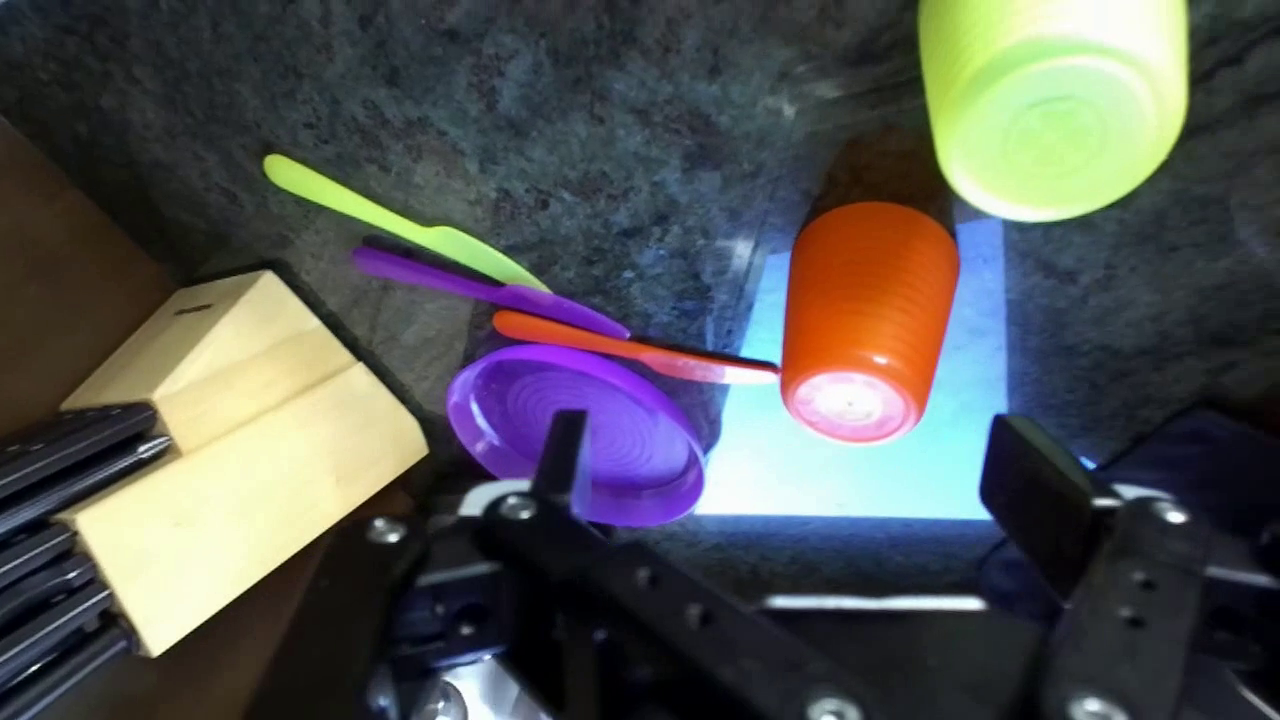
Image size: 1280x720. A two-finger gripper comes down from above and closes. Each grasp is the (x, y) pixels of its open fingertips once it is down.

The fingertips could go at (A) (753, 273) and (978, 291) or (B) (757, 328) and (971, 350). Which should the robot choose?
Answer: B

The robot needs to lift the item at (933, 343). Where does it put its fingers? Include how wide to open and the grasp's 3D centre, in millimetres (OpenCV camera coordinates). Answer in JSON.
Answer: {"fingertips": [[760, 324], [968, 351]], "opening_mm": 84, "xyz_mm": [90, -11, 306]}

